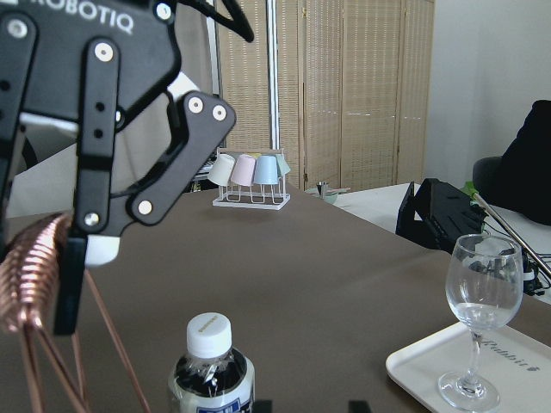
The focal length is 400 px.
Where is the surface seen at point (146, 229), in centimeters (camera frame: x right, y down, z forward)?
(-35.6, 6.6, 109.3)

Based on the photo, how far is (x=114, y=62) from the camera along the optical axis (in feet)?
0.463

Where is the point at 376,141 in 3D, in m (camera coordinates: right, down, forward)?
(0.610, -0.389, 2.426)

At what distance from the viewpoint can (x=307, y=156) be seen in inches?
80.48

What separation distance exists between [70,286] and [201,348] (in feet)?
0.491

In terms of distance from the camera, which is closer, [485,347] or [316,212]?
[485,347]

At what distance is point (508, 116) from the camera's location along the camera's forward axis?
2597 mm

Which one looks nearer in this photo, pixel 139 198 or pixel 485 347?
pixel 139 198

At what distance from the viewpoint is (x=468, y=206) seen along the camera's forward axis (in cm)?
108.0

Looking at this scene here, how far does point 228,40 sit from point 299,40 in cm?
33.0

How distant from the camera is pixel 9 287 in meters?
0.133

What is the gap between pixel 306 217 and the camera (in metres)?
1.137

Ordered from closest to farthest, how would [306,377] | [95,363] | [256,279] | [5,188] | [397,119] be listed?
[5,188] → [306,377] → [95,363] → [256,279] → [397,119]

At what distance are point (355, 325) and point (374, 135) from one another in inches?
76.23

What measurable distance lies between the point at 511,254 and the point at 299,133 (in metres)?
1.624

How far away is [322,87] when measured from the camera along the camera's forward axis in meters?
2.074

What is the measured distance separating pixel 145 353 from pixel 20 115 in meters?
0.529

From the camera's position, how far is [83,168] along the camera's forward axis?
0.138 metres

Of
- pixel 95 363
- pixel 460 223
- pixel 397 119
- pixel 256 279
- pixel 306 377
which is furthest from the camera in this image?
pixel 397 119

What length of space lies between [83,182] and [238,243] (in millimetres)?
836

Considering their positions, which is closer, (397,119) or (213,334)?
(213,334)

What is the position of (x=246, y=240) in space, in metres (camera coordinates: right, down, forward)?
(-0.074, 0.088, 0.990)

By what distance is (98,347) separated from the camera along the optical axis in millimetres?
604
